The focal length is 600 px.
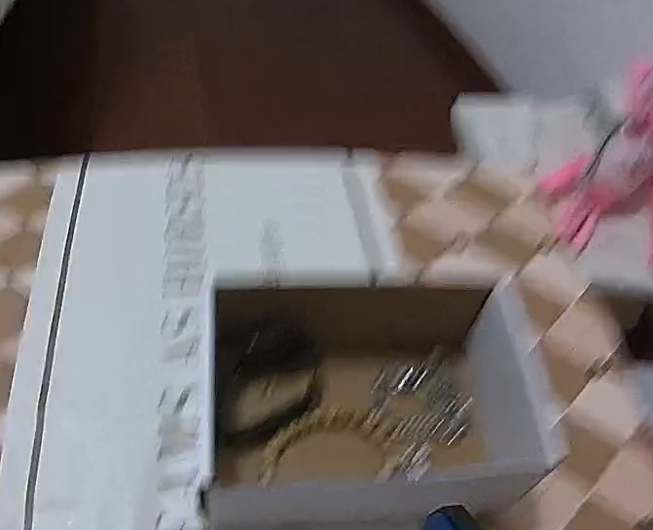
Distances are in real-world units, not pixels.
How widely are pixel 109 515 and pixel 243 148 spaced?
103.7 cm

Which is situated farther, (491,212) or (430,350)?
(491,212)

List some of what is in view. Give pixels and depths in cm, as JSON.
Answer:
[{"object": "pink toy", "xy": [620, 162], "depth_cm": 87.9}, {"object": "open box", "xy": [365, 504], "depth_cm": 27.7}]

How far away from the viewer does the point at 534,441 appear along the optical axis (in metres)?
0.296

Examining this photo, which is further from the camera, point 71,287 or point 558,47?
point 558,47

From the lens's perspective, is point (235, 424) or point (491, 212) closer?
point (235, 424)

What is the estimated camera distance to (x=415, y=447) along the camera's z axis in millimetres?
346

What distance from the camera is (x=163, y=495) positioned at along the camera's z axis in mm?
303

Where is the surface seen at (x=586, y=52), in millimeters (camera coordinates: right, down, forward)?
(540, -428, 1070)

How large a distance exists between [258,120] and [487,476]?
1.163 meters

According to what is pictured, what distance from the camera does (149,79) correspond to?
1.402 meters

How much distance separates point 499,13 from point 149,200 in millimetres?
1235

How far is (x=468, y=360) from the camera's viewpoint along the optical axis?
0.387 metres

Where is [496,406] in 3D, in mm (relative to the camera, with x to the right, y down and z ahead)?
(106, 81, 345)

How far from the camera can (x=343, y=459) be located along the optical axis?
13.13 inches

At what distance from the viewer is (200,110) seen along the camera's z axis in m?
1.325

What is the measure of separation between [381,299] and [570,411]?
16.2 cm

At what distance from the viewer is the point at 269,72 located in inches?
58.10
